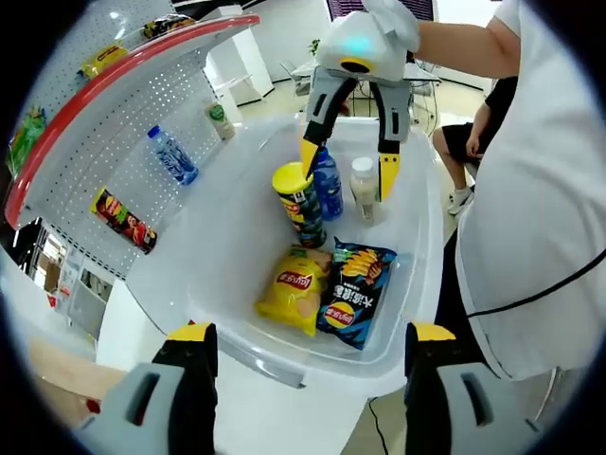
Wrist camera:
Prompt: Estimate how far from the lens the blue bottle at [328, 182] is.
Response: around 15.3 in

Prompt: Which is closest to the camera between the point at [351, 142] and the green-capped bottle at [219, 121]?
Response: the point at [351, 142]

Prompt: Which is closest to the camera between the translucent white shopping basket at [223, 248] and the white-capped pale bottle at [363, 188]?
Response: the translucent white shopping basket

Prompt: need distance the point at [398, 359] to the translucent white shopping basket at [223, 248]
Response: around 10.9 in

